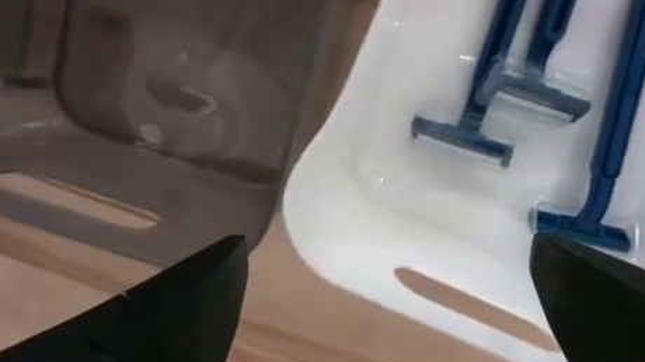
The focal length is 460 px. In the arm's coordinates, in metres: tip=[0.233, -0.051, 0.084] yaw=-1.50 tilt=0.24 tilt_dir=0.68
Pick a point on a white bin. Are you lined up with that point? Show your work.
White bin: at (373, 232)
Going straight down, the gripper lands at: (411, 190)
Offset right in the picture ≈ -0.016 m
Offset up in the picture ≈ -0.019 m
Picture right, in the arm's axes = (cos(yaw), sin(yaw)) = (cos(-1.50), sin(-1.50)) = (0.071, -0.997)
Picture up, in the arm's axes = (-sin(yaw), cos(yaw)) = (0.997, 0.071)
Move = offset right × picture right + offset up × picture up = -0.016 × (0.071, -0.997) + (-0.019) × (0.997, 0.071) = (-0.020, 0.015) m
Goal = tip + move = (0.233, -0.051) + (-0.020, 0.015) = (0.213, -0.036) m
Length of the move = √((-0.020)² + 0.015²) = 0.025 m
Lined up (within 0.02 m)? 0.025 ≥ 0.02, so no
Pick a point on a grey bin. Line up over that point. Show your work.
Grey bin: at (122, 87)
Going straight down, the gripper lands at: (411, 190)
Offset right in the picture ≈ -0.131 m
Offset up in the picture ≈ 0.044 m
Picture right, in the arm's axes = (cos(yaw), sin(yaw)) = (cos(-1.50), sin(-1.50)) = (0.071, -0.997)
Picture up, in the arm's axes = (-sin(yaw), cos(yaw)) = (0.997, 0.071)
Move = offset right × picture right + offset up × picture up = -0.131 × (0.071, -0.997) + 0.044 × (0.997, 0.071) = (0.035, 0.134) m
Goal = tip + move = (0.233, -0.051) + (0.035, 0.134) = (0.268, 0.083) m
Length of the move = √(0.035² + 0.134²) = 0.138 m
Lined up before moving (within 0.02 m)? 0.138 ≥ 0.02, so no
